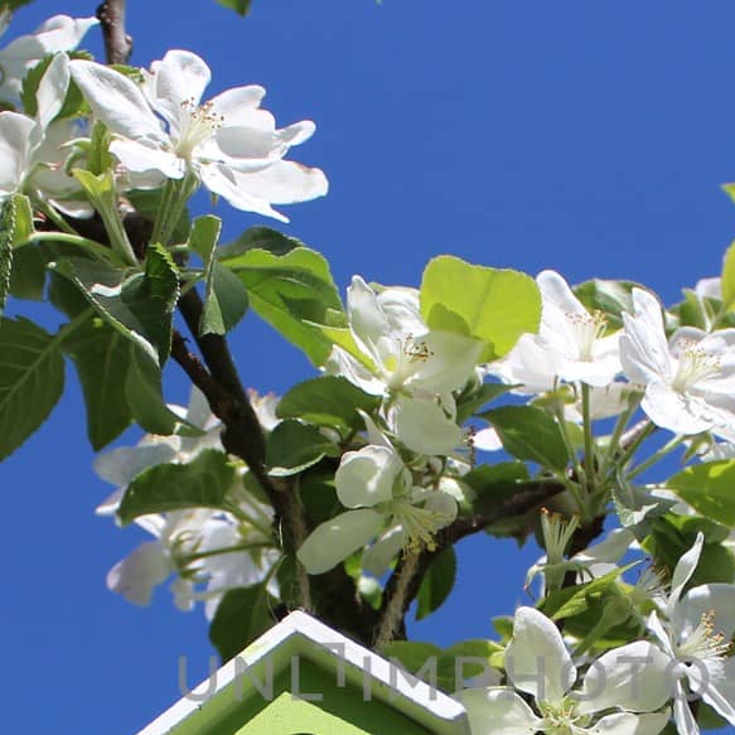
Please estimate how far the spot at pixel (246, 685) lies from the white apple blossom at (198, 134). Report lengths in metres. 0.105
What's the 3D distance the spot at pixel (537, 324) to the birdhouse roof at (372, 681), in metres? 0.076
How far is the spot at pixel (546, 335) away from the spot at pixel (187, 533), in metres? 0.115
